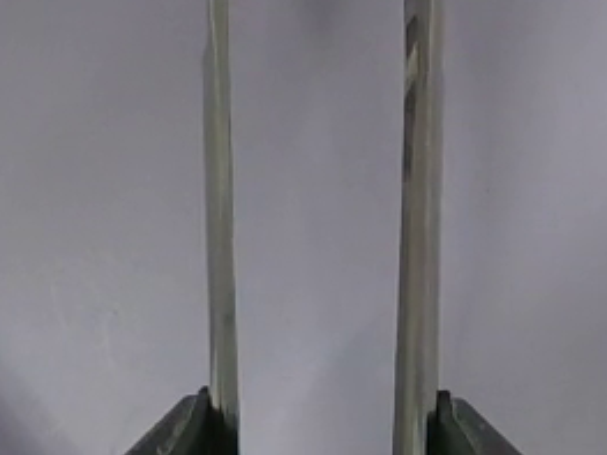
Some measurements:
- If I'm looking through this camera, how far away is point (183, 278)?
A: 31.4 centimeters
B: 9.4 centimeters
C: 21.0 centimeters
D: 14.1 centimeters
- C: 21.0 centimeters
- Under 13 centimeters from the camera, point (289, 192)?
A: No
B: Yes
- A: No
- Can you tell how far point (155, 213) is from the camera?
A: 33.8 centimeters
B: 54.2 centimeters
C: 21.1 centimeters
- C: 21.1 centimeters
- What's the distance to point (238, 301) from the camera position?
A: 12.1 centimeters
B: 21.0 centimeters
- B: 21.0 centimeters
- How far away does point (439, 142) sit from the point where this was shot?
A: 20.9 centimeters
B: 68.0 centimeters
C: 37.7 centimeters
- A: 20.9 centimeters
- Point (162, 109) to point (155, 213), how far?
A: 10.5 centimeters
B: 5.0 centimeters
C: 2.4 centimeters
- C: 2.4 centimeters
- Could you check if point (162, 109) is closer to the camera than 53 centimeters?
A: No
B: Yes
- B: Yes
